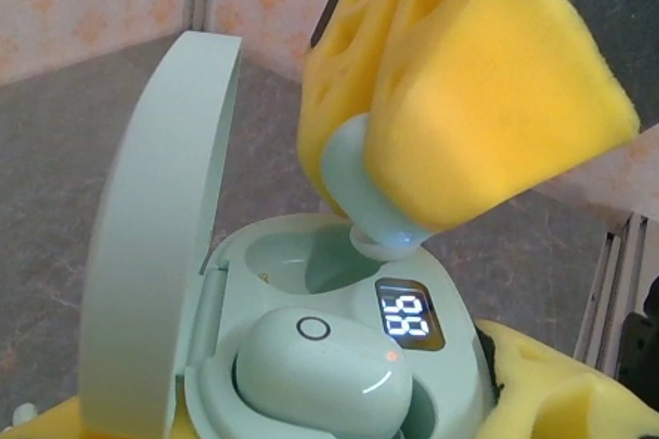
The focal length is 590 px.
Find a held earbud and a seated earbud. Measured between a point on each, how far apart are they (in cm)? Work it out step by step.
Held earbud: at (362, 185), depth ≈ 8.2 cm
Seated earbud: at (322, 372), depth ≈ 6.5 cm
Gap in the image plane ≈ 2.1 cm
Depth gap = 8.2 − 6.5 = 1.7 cm
Straight-line distance = √(gap in the image plane² + depth gap²) = √(2.1² + 1.7²) = 2.7 cm
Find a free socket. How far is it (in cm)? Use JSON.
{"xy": [292, 261], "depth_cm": 10.0}
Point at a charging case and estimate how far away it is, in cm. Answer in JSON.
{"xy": [231, 408], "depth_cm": 6.5}
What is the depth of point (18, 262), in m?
0.490
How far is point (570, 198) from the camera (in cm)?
79.9
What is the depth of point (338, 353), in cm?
6.6
